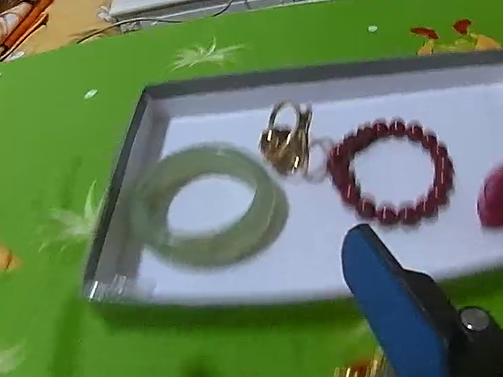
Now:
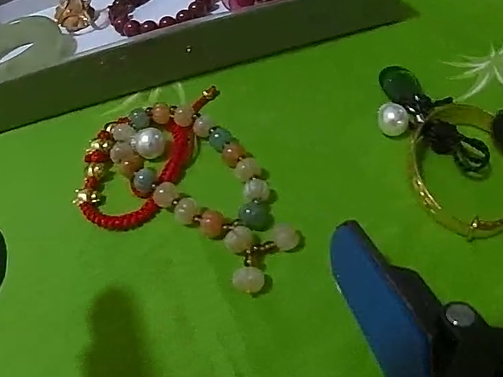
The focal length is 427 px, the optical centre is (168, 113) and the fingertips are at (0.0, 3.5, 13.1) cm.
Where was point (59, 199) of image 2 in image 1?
out of view
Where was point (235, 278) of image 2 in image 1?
out of view
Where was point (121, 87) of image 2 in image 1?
[362, 320]
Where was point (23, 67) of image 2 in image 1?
[231, 252]
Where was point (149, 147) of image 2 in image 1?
out of view
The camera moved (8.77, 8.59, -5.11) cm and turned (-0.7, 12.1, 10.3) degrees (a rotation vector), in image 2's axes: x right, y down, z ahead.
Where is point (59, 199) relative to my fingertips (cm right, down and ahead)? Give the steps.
Match in image 1: out of view, so can't triangulate
Depth by eye ~ 18.1 cm
Right of the camera ~ -4.8 cm
Down from the camera ~ 3.8 cm
From the fingertips = (right, down, depth) - fingertips = (-4.8, 3.8, 18.1) - (0.0, 3.5, 13.1) = (-4.8, 0.3, 5.0) cm
Is that point where the fingertips would close? no
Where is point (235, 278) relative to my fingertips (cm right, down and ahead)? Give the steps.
Match in image 1: out of view, so can't triangulate
Depth by eye ~ 12.8 cm
Right of the camera ~ 2.1 cm
Down from the camera ~ 5.3 cm
From the fingertips = (right, down, depth) - fingertips = (2.1, 5.3, 12.8) - (0.0, 3.5, 13.1) = (2.1, 1.8, -0.3) cm
Is that point where the fingertips would close? maybe
